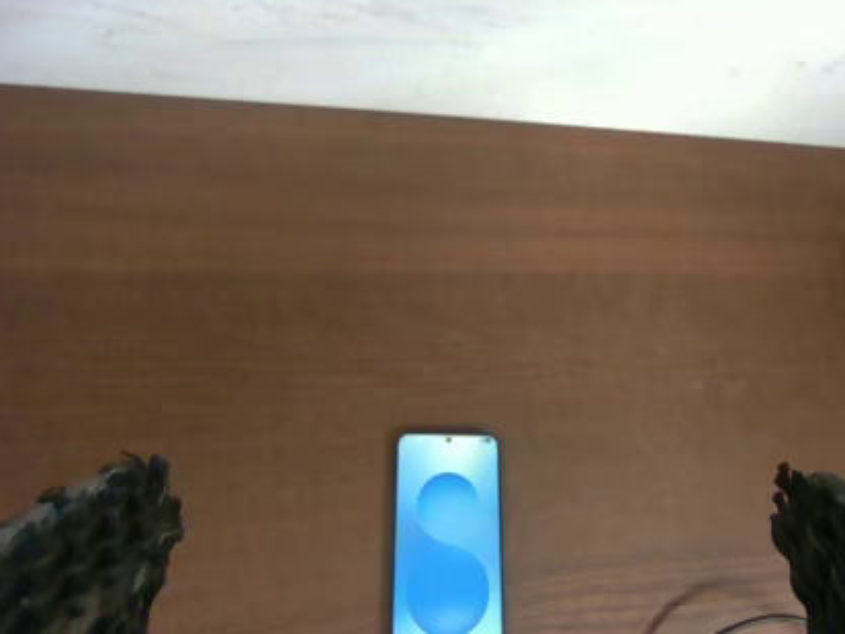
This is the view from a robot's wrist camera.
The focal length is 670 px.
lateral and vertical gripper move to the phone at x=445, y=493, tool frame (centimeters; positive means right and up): -3.1, -27.3
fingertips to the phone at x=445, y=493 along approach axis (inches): 10.8
